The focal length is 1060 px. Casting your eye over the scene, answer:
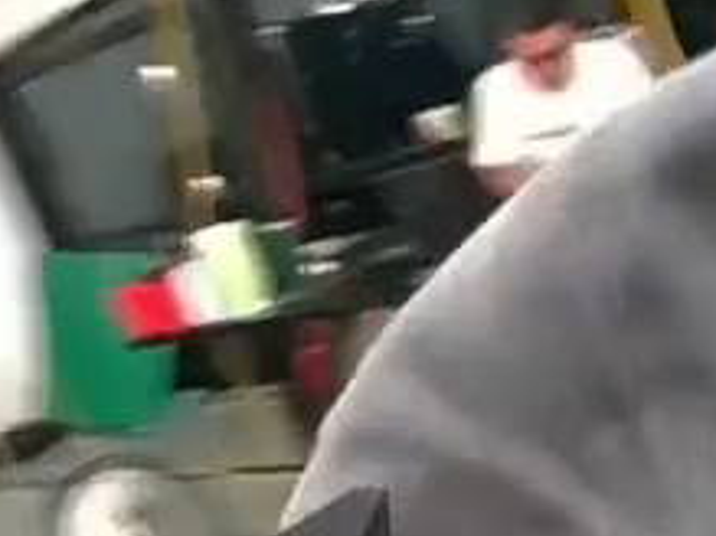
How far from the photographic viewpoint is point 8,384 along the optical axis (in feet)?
15.41

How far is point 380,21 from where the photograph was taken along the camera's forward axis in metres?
3.86

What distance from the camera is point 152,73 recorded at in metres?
4.35

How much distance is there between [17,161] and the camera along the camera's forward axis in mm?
4752

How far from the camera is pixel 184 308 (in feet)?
9.24

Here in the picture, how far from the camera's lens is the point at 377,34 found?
3872 millimetres

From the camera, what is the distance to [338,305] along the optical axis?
2555 millimetres

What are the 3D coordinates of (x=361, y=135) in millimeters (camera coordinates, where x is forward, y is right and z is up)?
(3981, 27, 480)

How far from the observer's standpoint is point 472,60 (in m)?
3.74

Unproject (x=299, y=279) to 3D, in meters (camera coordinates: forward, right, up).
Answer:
(2.831, -0.143, -0.034)

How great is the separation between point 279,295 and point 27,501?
2.07m

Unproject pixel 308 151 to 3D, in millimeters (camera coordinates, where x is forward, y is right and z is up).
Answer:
(4079, -166, 427)

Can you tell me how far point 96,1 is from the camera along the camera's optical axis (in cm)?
433.7
